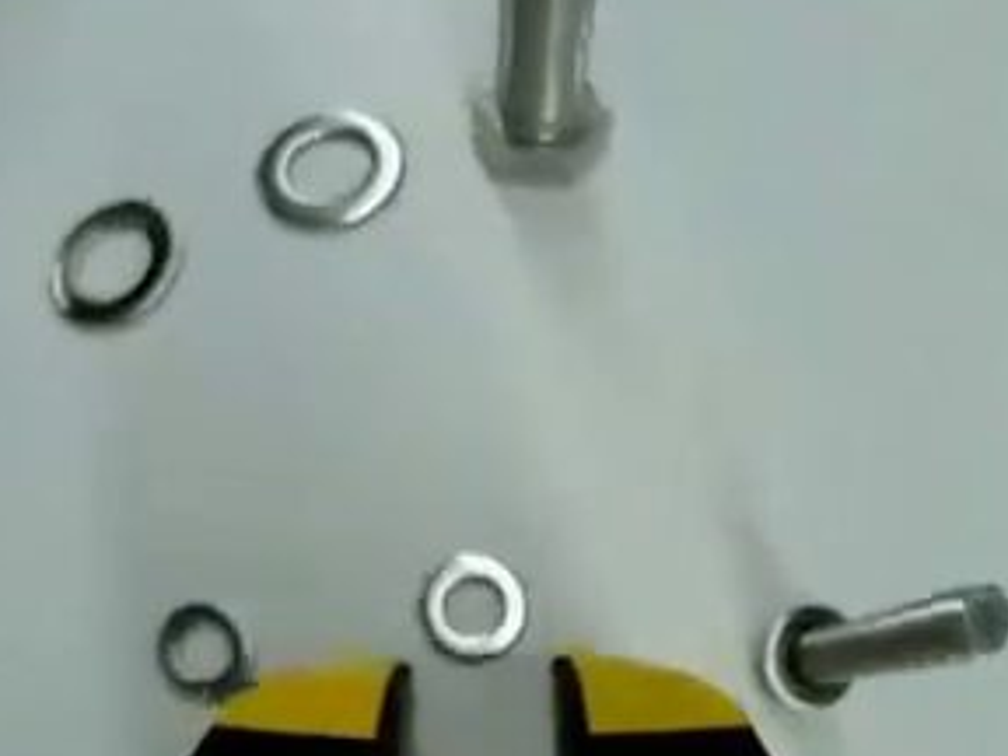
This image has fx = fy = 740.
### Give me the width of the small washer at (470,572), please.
1.9 cm

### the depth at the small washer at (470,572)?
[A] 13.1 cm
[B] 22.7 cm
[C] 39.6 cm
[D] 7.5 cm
A

